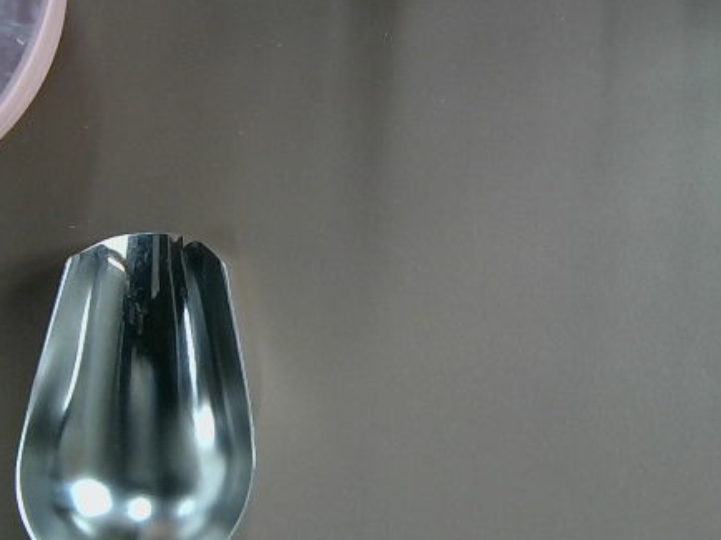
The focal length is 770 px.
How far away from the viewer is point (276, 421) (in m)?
0.360

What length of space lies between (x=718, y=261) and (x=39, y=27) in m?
0.316

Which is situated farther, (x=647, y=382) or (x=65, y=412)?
(x=647, y=382)

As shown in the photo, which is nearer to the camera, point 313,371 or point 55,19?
point 55,19

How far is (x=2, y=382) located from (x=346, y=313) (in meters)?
0.160

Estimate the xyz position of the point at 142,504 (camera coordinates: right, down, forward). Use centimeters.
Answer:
(-9.2, 9.9, 32.9)

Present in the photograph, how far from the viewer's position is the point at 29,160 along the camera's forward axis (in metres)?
0.344

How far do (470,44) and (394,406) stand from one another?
17.4 cm

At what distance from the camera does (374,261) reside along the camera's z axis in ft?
1.183

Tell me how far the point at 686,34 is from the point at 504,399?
0.643 ft

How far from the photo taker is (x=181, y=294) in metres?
0.337

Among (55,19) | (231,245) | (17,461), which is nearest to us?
(55,19)

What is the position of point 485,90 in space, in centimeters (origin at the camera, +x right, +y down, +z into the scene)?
(5.9, -8.5, 36.2)

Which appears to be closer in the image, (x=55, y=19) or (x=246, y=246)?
(x=55, y=19)

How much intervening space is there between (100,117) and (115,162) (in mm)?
22

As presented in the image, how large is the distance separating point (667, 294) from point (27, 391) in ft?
0.990

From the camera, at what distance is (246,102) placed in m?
0.352

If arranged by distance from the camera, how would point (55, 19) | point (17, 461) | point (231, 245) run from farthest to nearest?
point (231, 245) → point (17, 461) → point (55, 19)

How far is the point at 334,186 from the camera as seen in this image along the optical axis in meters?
0.357

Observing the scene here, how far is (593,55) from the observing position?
0.365 meters

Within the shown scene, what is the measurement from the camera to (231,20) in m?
0.349

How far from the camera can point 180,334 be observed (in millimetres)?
334

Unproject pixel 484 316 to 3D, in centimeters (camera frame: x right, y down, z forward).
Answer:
(5.8, 2.2, 36.7)
